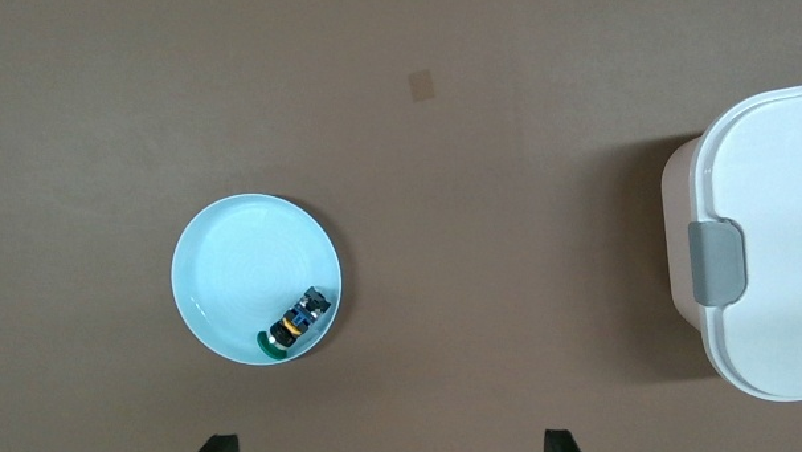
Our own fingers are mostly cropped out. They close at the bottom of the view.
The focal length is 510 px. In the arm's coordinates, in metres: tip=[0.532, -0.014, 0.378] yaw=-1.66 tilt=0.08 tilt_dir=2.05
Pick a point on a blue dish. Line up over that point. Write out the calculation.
Blue dish: at (256, 277)
Spot straight below the gripper: (442, 258)
Error right in the picture ≈ -0.202 m
Error up in the picture ≈ -0.019 m
Picture right, in the arm's axes = (cos(yaw), sin(yaw)) = (cos(-1.66), sin(-1.66)) = (-0.089, -0.996)
Picture up, in the arm's axes = (-sin(yaw), cos(yaw)) = (0.996, -0.089)
Move = error right × picture right + error up × picture up = -0.202 × (-0.089, -0.996) + (-0.019) × (0.996, -0.089) = (-0.001, 0.203) m
New position = tip + move = (0.532, -0.014) + (-0.001, 0.203) = (0.531, 0.189) m
Length of the move = √((-0.001)² + 0.203²) = 0.203 m
Lined up before the move (within 0.02 m)? 0.203 ≥ 0.02, so no
